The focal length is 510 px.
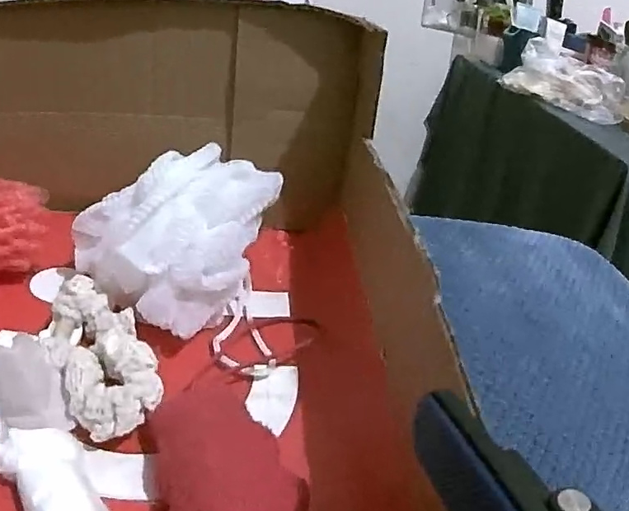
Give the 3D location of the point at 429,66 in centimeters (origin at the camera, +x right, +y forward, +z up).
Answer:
(29.5, 115.3, 45.1)

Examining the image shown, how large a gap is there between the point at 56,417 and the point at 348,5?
3.640 feet

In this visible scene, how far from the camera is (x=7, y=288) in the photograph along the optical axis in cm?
22.2

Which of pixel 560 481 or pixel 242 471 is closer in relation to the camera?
pixel 242 471

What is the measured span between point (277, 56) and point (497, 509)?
0.245 m

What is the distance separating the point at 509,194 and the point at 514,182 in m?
0.026

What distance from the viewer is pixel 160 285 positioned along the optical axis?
20.1cm

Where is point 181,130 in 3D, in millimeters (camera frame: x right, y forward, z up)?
(-75, 279, 73)

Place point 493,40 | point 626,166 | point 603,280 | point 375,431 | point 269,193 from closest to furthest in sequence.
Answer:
point 375,431 < point 269,193 < point 603,280 < point 626,166 < point 493,40

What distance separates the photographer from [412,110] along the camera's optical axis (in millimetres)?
1211

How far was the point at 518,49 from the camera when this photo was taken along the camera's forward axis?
0.952 meters

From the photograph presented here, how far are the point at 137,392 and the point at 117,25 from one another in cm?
19.8

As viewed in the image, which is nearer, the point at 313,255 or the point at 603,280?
the point at 313,255

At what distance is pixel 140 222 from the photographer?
0.203 meters

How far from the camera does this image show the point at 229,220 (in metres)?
0.209

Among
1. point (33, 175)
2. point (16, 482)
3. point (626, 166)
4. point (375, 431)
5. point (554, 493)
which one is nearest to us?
point (554, 493)

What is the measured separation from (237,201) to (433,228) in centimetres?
20.1

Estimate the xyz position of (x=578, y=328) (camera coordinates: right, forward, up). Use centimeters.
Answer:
(17.1, 28.9, -4.5)

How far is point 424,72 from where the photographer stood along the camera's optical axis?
1161 millimetres

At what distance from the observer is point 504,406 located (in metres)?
0.225

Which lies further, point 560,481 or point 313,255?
point 313,255

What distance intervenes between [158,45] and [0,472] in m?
0.226

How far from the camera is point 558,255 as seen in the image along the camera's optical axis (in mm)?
370
